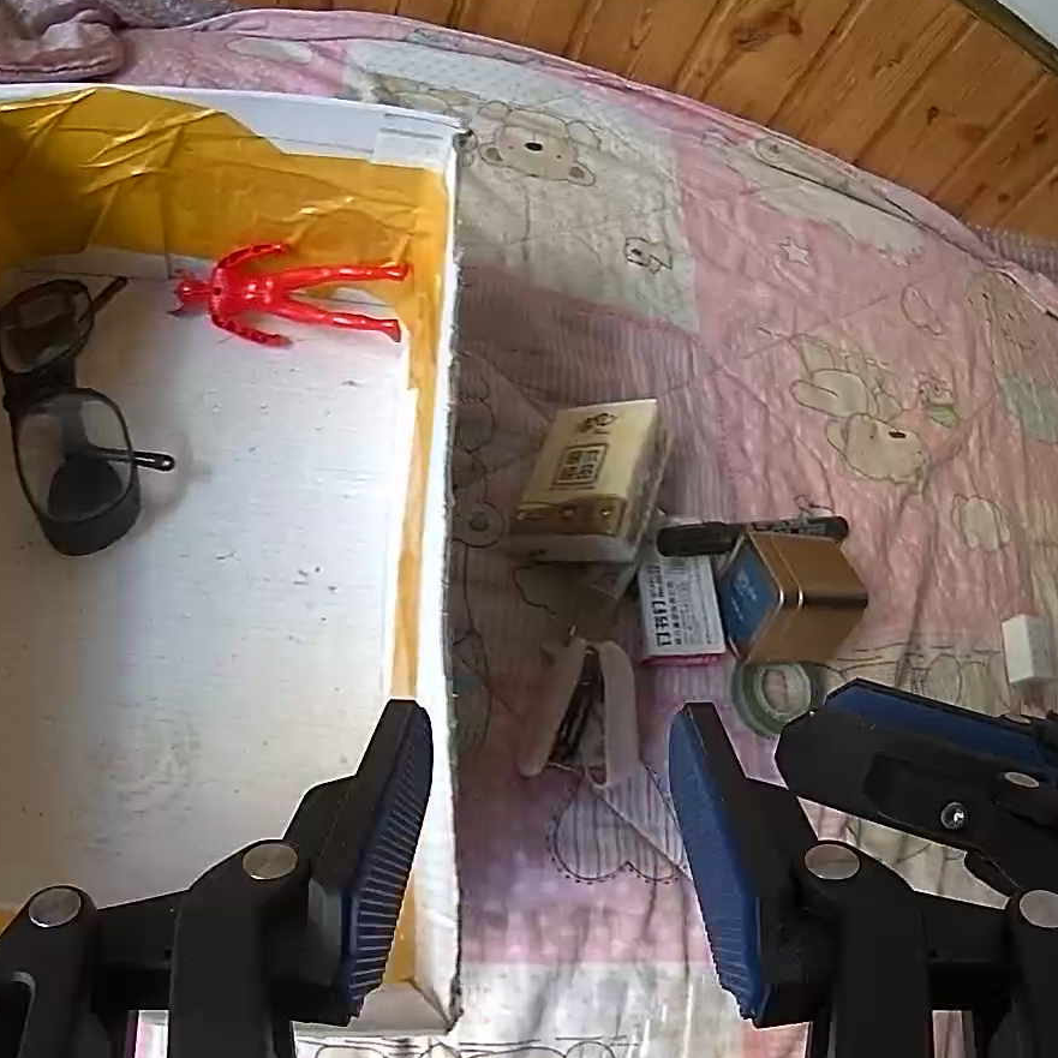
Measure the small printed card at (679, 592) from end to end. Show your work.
Physical size: about 4.8 cm
Edges: (676, 556), (685, 659)
Size in pixels = sqrt((685 - 676)^2 + (659 - 556)^2) = 103 px
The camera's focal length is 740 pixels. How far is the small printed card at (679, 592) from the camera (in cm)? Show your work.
Distance = focal length * physical size / size in pixels = 740 * 4.8 / 103 = 34.5 cm
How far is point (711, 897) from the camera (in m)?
0.087
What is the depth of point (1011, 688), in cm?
40.4
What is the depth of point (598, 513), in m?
0.301
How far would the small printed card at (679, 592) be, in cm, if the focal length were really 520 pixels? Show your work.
Distance = focal length * physical size / size in pixels = 520 * 4.8 / 103 = 24.2 cm
